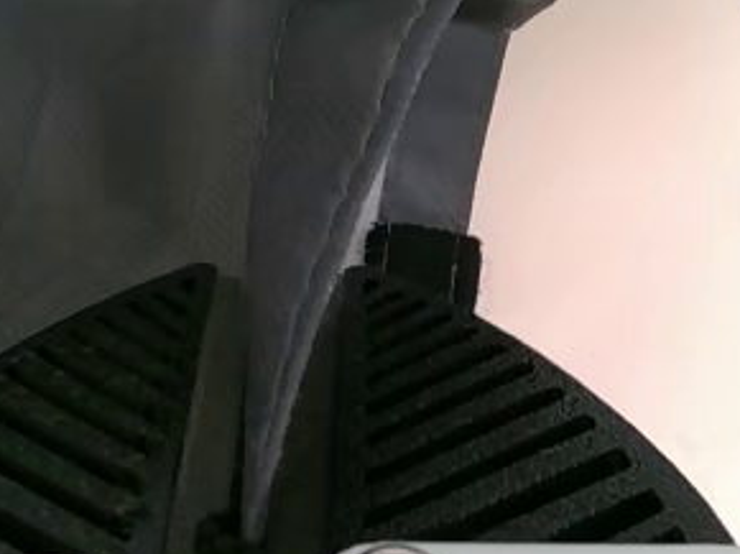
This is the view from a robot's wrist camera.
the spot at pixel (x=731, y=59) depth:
48.6 centimeters
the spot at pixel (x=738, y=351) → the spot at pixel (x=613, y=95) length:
12.5 centimeters
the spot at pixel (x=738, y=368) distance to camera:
43.5 centimeters
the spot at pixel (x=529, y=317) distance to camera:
40.2 centimeters
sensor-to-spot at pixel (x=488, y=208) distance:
40.8 centimeters
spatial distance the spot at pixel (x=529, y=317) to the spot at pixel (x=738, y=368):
10.4 centimeters
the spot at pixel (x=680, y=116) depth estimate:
46.3 centimeters
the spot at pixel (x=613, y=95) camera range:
45.0 centimeters
